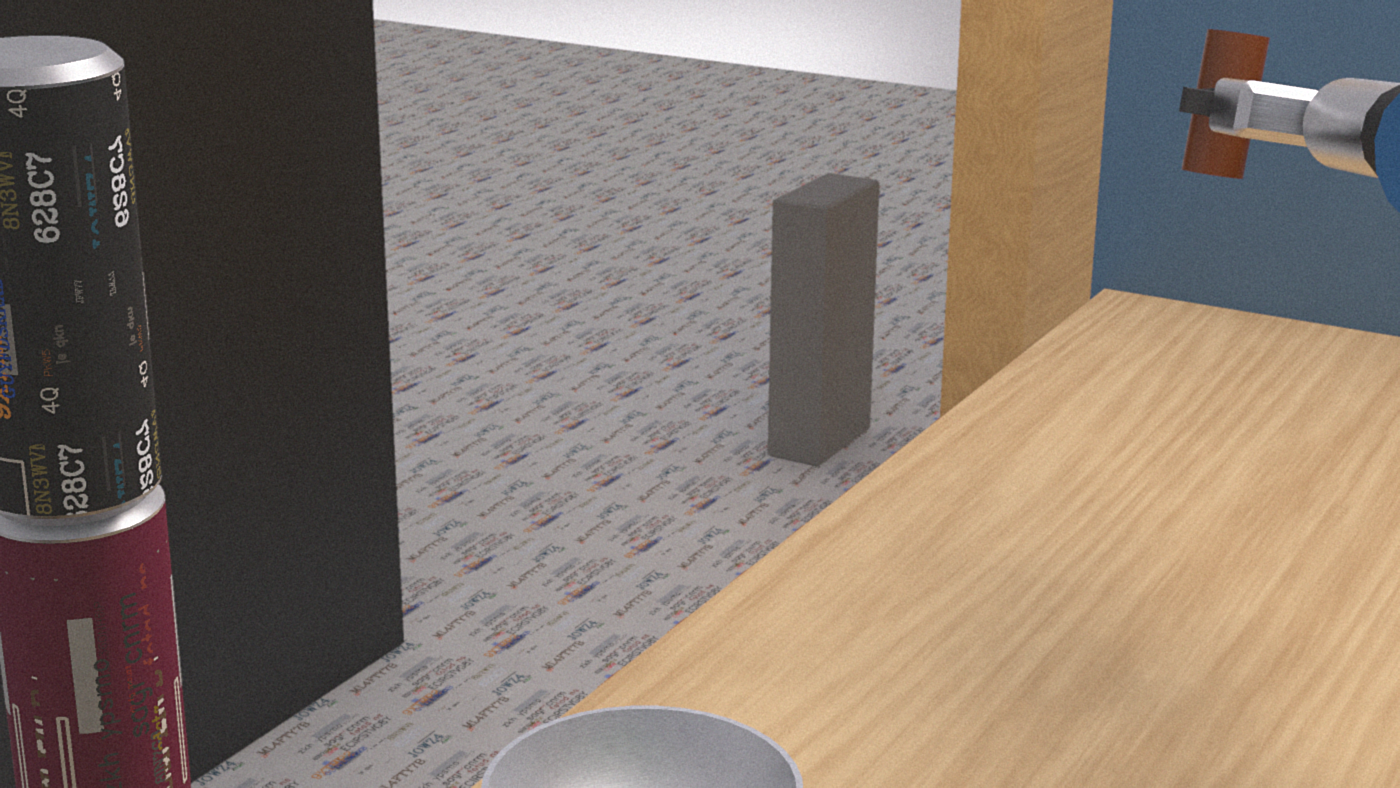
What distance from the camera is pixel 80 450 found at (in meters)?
0.594

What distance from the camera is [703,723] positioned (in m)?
0.970

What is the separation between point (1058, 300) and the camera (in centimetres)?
236.7

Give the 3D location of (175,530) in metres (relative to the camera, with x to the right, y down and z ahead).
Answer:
(-0.556, 0.145, 2.208)

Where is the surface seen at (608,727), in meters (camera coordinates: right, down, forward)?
(-0.043, 0.156, 0.974)

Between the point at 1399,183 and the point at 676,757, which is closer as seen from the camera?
the point at 1399,183

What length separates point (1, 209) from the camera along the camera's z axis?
22.30 inches

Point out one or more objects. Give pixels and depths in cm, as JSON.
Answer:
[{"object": "cylinder", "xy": [1216, 65], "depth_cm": 110.6}]

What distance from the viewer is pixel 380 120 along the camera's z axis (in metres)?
5.278

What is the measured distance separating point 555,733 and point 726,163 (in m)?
3.999

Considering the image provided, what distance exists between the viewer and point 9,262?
0.572 metres

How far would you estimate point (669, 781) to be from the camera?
0.971 m

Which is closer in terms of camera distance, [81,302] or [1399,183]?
[81,302]

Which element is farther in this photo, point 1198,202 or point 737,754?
point 1198,202

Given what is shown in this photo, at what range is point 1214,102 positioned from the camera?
3.267 ft

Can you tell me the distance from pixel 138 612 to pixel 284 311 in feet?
5.601

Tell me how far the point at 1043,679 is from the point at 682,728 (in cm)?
22.9

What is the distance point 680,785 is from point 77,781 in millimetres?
387
